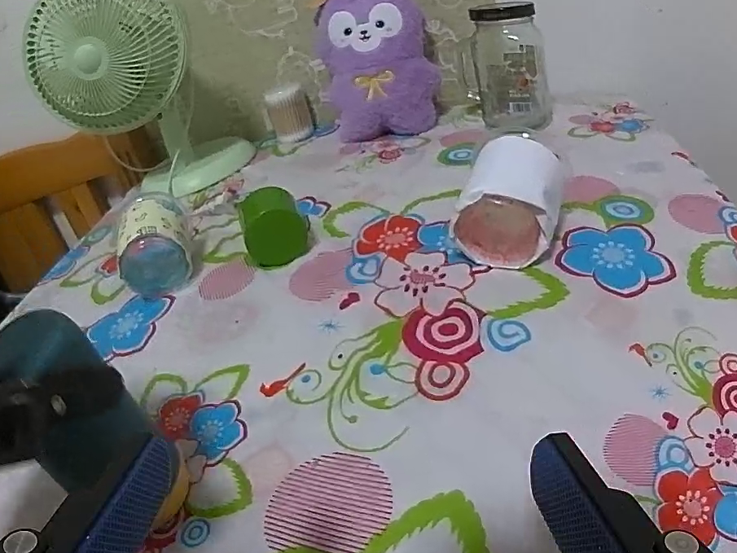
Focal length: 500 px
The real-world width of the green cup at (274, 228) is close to 0.050 meters.
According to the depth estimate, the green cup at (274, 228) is 0.376 meters from the camera.
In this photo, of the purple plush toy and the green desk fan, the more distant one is the purple plush toy.
